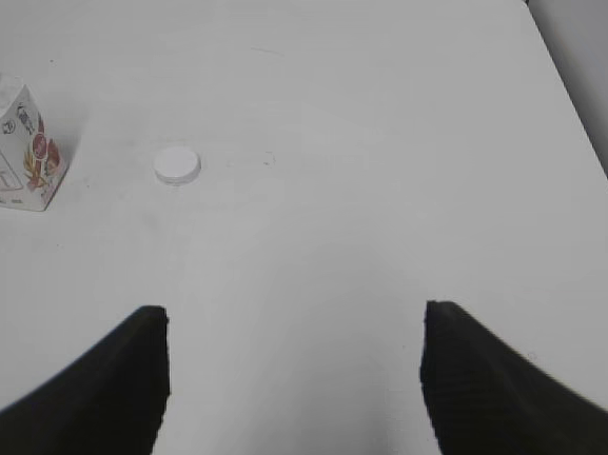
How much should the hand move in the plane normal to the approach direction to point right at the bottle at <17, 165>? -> 20.8 centimeters to the left / 4.3 centimeters down
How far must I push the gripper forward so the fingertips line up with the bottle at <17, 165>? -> Roughly 28.7 centimeters
